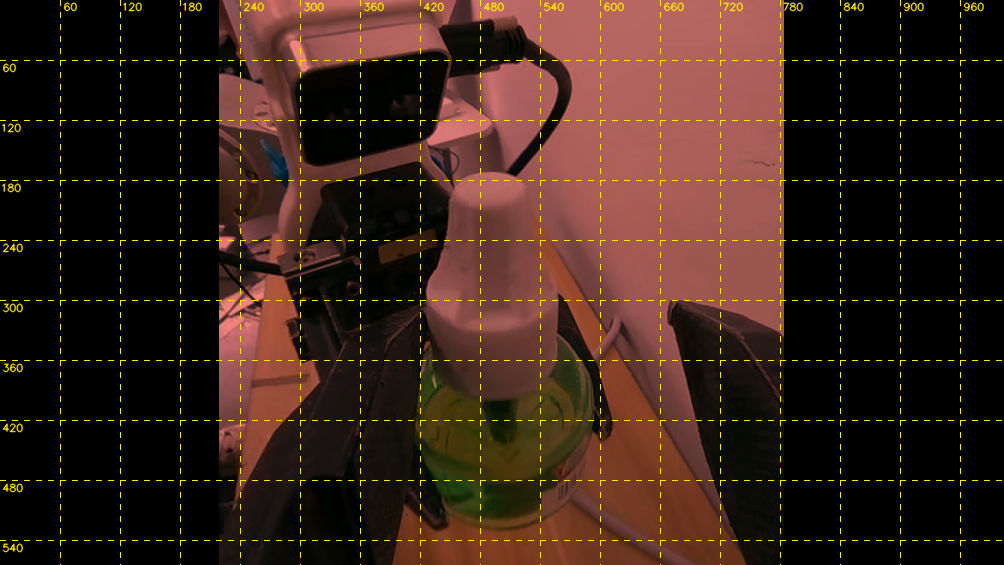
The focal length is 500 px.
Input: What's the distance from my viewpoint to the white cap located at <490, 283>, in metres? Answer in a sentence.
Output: The white cap located at <490, 283> is at a depth of 0.091 meters.
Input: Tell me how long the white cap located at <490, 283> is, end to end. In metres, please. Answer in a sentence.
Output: In the real world, the longest dimension of the white cap located at <490, 283> is about 0.045 meters.
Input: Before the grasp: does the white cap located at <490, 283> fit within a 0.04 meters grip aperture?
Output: yes
